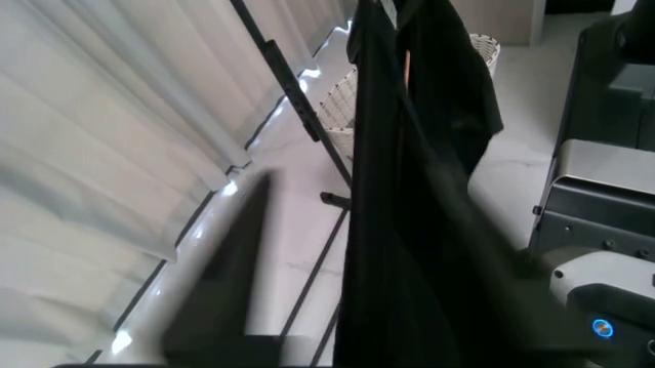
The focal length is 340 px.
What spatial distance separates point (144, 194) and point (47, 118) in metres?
0.44

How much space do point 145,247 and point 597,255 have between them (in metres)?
1.47

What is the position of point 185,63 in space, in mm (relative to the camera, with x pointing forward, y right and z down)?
(1348, -578, -492)

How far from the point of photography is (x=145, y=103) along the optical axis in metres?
1.24

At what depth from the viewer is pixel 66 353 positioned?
4.063 feet

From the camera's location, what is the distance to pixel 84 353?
1288mm

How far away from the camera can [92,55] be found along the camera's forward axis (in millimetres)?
1078

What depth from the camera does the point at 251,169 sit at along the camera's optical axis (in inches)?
64.45

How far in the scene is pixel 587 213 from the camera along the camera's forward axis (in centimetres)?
33.2

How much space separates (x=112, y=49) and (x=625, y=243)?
1391mm

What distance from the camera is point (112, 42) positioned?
3.633 feet

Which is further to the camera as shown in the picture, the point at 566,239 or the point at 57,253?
the point at 57,253

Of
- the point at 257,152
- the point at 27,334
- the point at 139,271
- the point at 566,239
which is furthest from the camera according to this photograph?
the point at 257,152

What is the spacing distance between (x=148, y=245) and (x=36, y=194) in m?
0.43

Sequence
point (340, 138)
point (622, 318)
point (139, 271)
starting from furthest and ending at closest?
point (139, 271) → point (340, 138) → point (622, 318)

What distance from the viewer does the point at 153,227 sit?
1.44 meters

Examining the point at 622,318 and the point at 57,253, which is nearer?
the point at 622,318

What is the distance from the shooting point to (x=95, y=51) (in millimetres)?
1080

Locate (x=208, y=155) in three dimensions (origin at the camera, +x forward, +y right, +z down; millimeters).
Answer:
(1531, -545, -132)

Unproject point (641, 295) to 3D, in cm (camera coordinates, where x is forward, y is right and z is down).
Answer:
(28.1, 26.7, 9.5)

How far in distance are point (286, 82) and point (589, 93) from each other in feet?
1.85

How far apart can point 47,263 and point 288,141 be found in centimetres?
105.8
